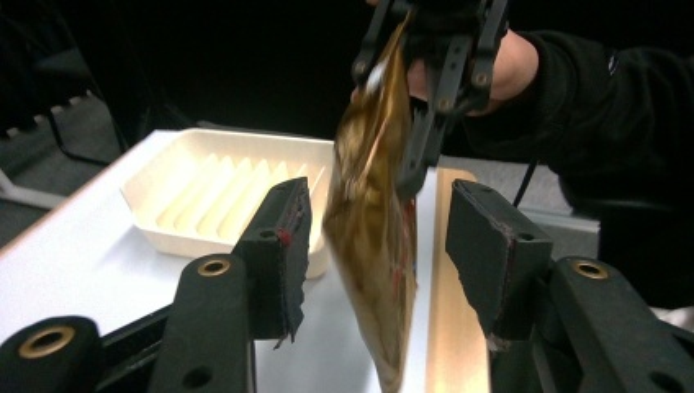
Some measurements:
In terms of depth, which comes first from the camera: point 632,92 or the cream ridged tray at 221,192?

Pretty sure it's point 632,92.

Give an estimate of the distance between point 612,256 and the cream ridged tray at 221,192.

About 0.459 m apart.

Which sits closer to the camera, point 128,158 or point 604,300, in this frame?

That would be point 604,300.

point 585,298 further from lens than point 254,87

Nope

What depth does the camera see point 593,313 at?

Close to 0.060 m.

How far does point 612,256 lie from the point of view of this shot?

Depth: 0.411 m.

Distance between point 585,298 and point 632,92 please

~0.352 m

How far off is point 593,313 from point 254,87?

Somewhere around 1.185 m.

